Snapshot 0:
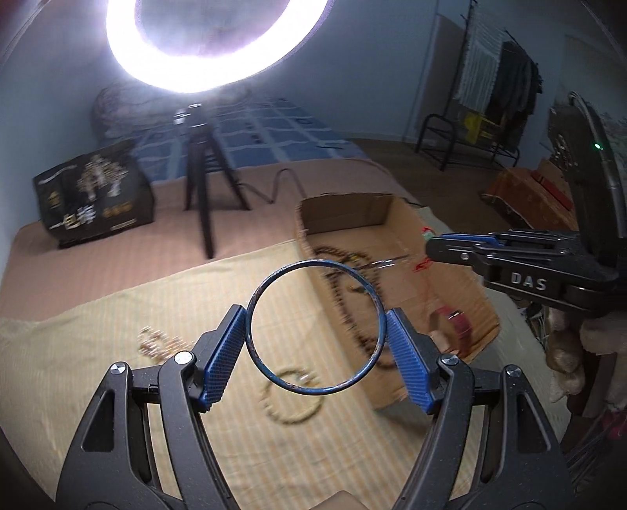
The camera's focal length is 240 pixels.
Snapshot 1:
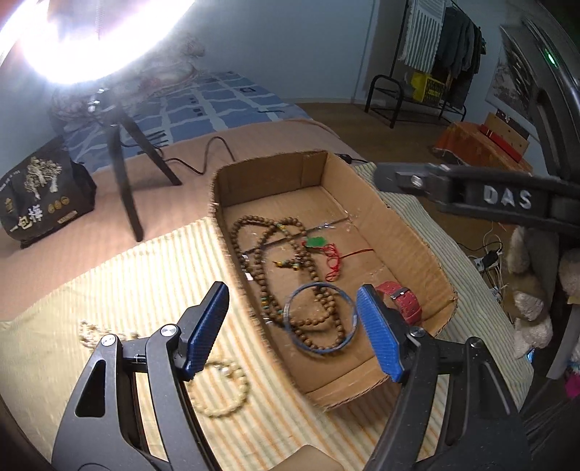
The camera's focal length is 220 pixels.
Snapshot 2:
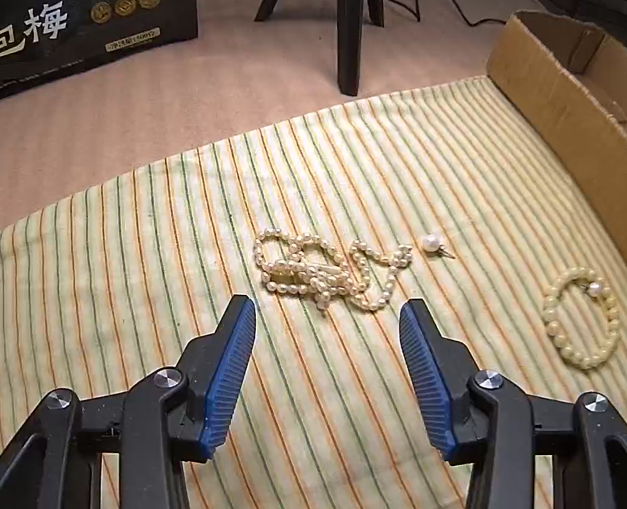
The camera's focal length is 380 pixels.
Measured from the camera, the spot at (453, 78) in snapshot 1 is 1.38 meters away.
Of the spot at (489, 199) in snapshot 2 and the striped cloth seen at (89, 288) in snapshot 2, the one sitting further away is the spot at (489, 199) in snapshot 2.
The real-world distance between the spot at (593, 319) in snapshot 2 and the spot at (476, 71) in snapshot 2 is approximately 0.23 meters.
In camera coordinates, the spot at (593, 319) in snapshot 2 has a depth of 0.17 meters.
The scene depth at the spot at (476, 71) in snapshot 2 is 0.28 meters.
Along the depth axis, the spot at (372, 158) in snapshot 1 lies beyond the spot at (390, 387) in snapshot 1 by 0.97 meters.
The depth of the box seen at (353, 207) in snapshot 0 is 0.35 meters.
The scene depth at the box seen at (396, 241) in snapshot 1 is 0.23 meters.
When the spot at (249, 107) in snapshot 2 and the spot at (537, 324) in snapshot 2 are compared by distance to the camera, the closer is the spot at (537, 324) in snapshot 2.
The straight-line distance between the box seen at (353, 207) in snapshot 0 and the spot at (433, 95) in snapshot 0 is 2.10 meters.
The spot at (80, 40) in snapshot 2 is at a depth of 0.22 meters.
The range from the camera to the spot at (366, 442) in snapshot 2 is 0.14 meters.
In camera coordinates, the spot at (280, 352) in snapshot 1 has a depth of 0.18 meters.
